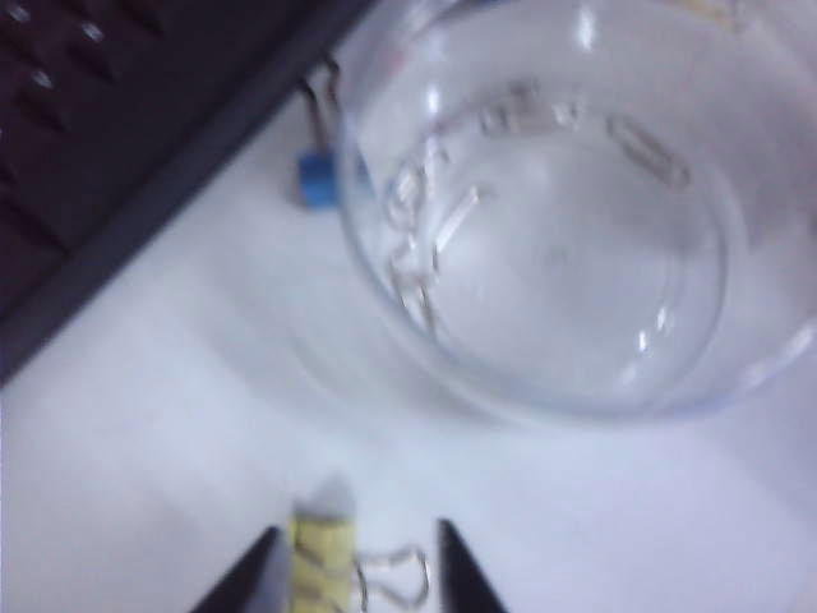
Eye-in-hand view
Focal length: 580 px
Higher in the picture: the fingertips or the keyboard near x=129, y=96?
the keyboard near x=129, y=96
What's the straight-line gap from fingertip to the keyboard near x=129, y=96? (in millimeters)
136
